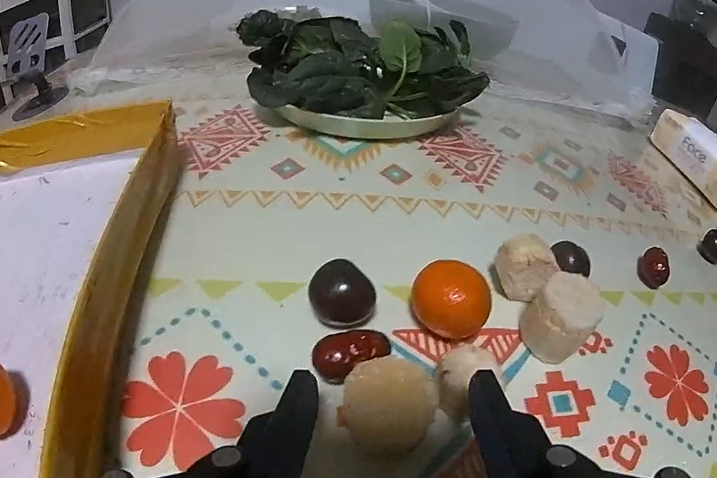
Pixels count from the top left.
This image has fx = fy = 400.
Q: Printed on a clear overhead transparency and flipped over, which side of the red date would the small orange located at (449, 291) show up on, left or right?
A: left
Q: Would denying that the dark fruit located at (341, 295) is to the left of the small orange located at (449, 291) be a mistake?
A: yes
